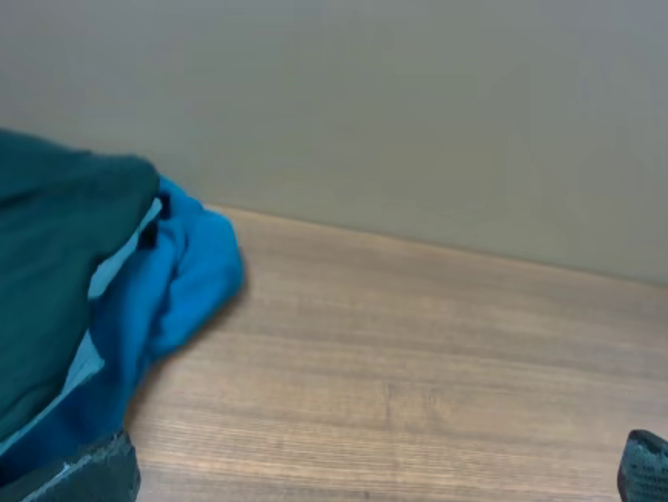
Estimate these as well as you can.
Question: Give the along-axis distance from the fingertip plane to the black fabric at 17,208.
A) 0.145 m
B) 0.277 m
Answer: B

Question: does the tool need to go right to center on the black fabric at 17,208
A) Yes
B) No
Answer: B

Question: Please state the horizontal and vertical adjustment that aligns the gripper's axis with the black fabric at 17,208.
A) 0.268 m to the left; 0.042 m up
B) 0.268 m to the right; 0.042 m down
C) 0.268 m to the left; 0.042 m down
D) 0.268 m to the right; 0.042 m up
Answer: C

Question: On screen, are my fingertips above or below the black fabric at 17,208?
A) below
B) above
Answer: A

